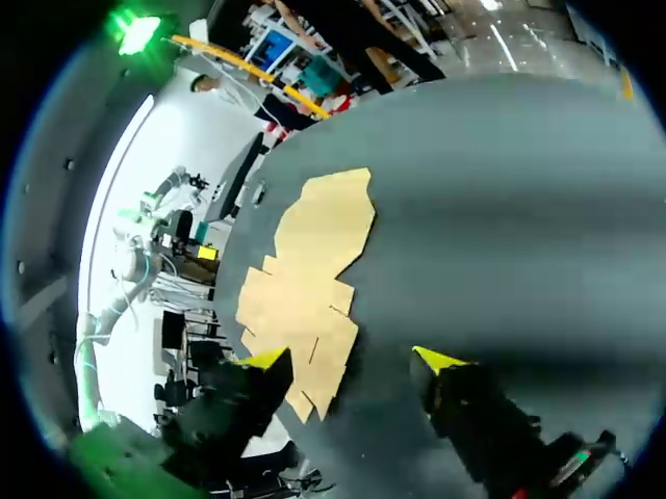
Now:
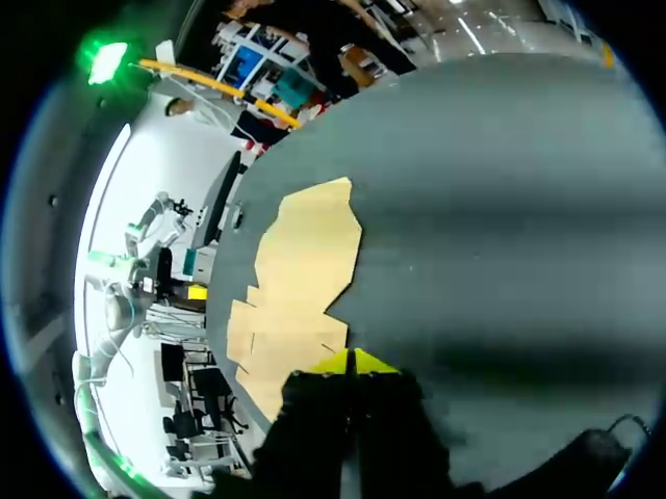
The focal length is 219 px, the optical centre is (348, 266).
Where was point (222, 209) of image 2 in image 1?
[240, 186]
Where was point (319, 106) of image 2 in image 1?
[344, 97]
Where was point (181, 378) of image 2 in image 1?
[179, 347]
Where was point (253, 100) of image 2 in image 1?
[282, 85]
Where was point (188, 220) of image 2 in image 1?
[204, 194]
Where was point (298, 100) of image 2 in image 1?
[323, 88]
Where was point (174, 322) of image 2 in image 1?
[179, 291]
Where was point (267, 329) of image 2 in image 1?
[280, 294]
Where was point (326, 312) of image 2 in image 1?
[337, 278]
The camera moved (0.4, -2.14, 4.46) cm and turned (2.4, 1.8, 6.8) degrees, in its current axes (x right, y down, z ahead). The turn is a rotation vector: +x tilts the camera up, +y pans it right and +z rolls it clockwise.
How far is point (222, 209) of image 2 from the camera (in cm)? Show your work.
Same point in image 1: (240, 186)
Lens distortion: too large to triangulate
Estimated depth: about 123.2 cm
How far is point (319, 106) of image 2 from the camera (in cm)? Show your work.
Same point in image 1: (344, 97)
Lens distortion: too large to triangulate
Estimated depth: about 201.9 cm
